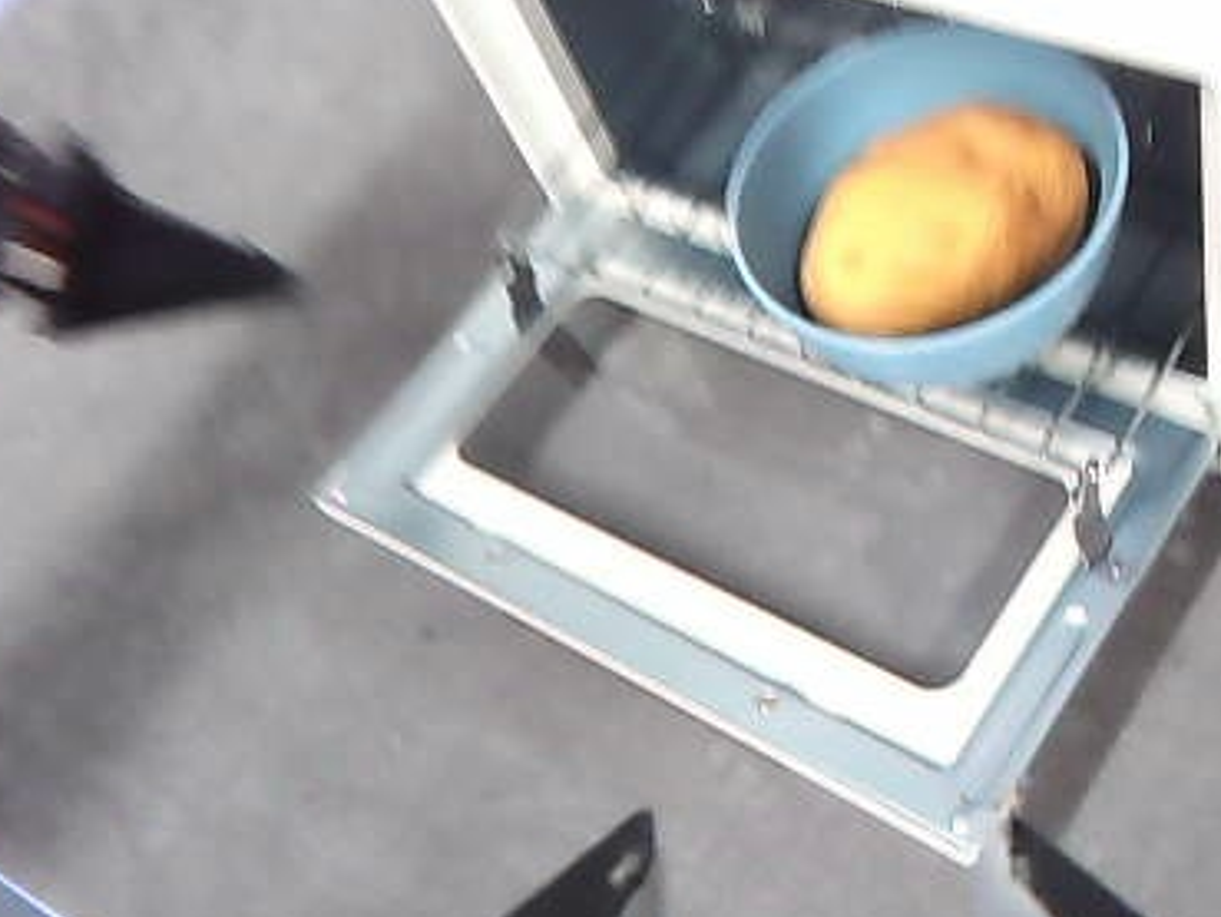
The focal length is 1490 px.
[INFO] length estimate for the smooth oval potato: 9.3 centimetres.
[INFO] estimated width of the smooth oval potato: 6.3 centimetres.
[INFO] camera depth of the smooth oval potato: 43.5 centimetres.
